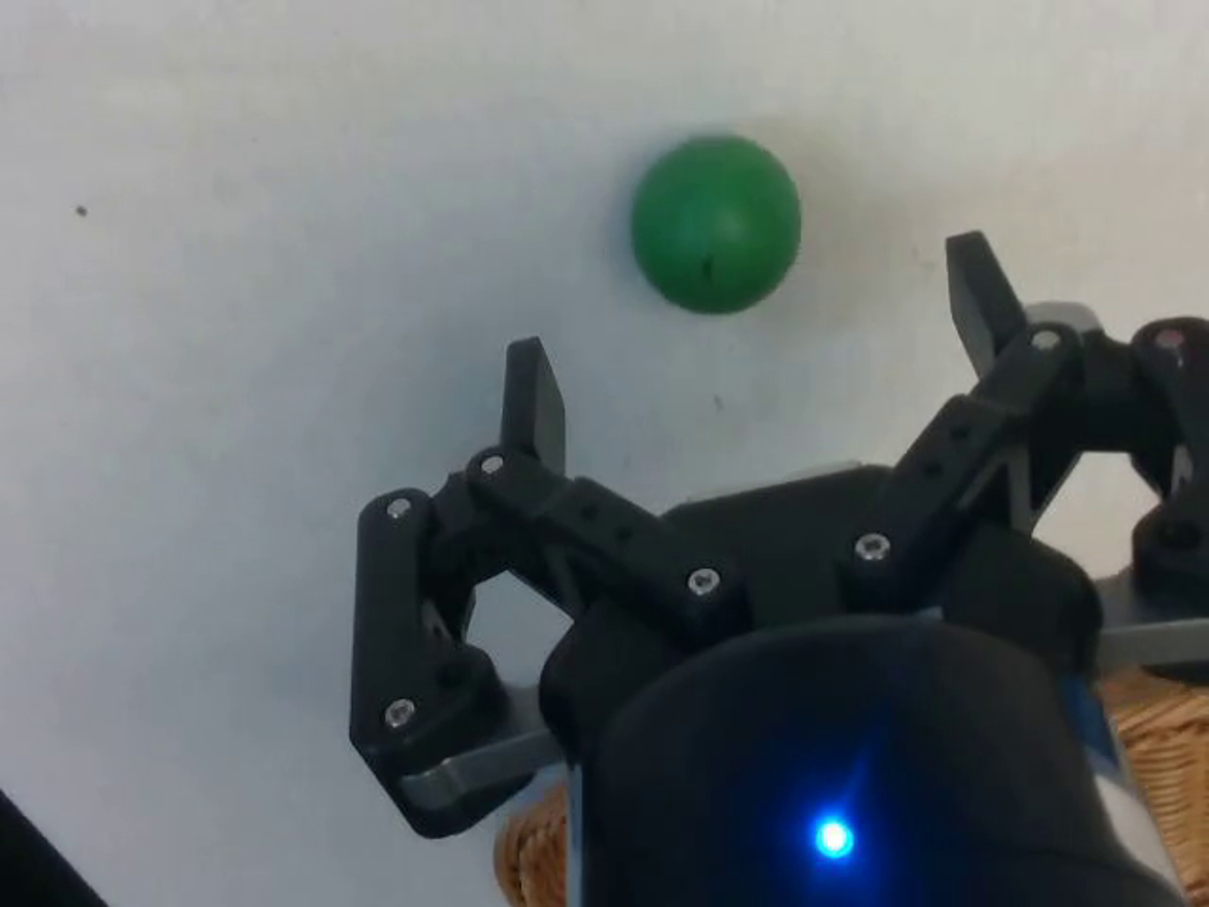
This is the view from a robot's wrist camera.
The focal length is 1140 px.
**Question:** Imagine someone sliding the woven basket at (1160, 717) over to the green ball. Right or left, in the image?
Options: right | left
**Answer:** left

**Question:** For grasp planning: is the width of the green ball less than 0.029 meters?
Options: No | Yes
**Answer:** No

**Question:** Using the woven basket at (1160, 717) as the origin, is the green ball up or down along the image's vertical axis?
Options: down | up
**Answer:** up

